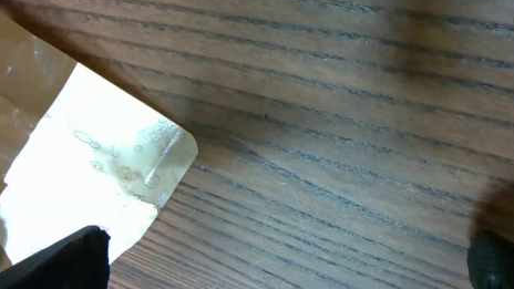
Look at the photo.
fingertip-to-packet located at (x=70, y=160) distance (cm)	7.7
